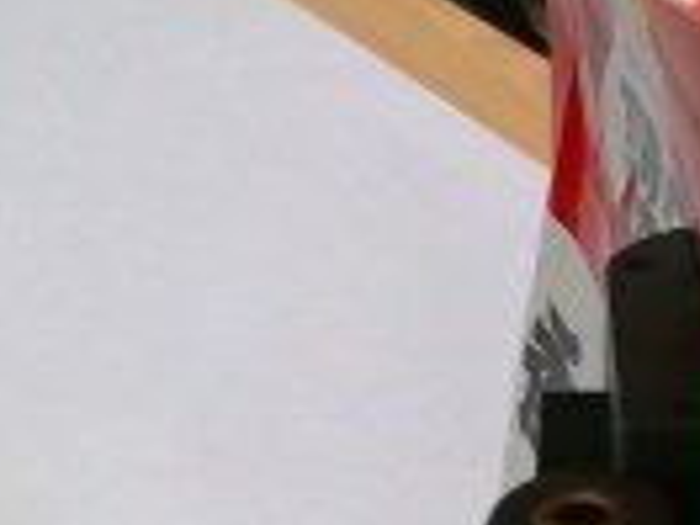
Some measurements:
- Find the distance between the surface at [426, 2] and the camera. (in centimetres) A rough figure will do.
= 59
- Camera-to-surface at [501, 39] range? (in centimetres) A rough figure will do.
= 56
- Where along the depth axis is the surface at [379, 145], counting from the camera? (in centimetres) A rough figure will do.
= 48
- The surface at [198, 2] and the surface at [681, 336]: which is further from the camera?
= surface at [198, 2]
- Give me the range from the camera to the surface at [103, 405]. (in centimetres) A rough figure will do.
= 39
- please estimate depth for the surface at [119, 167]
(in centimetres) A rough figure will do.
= 48
